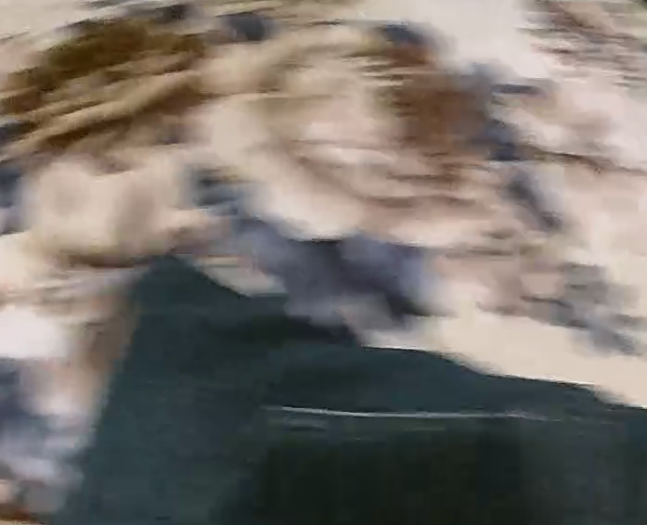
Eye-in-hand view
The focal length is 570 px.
### Work out whether the surface at (449, 147) or the surface at (99, 212) is the more distant one. Return JSON.
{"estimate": "surface at (449, 147)"}

### Work out whether the surface at (488, 138) or the surface at (615, 365) is the more distant one. Return JSON.
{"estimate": "surface at (488, 138)"}

### The surface at (384, 146) is how far from the surface at (99, 212)? Use centimeters. Return JSON.
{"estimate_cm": 18.1}

### Along the viewing direction, how far away is the surface at (384, 146)? Use centimeters. Return JSON.
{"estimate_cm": 36.6}

### Please report the distance between the lens and the surface at (276, 156). Use centimeters. Return JSON.
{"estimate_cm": 34.7}

### Calculate the distance from the surface at (276, 156) to the surface at (242, 200). Use centimeters. Return JSON.
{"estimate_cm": 4.1}

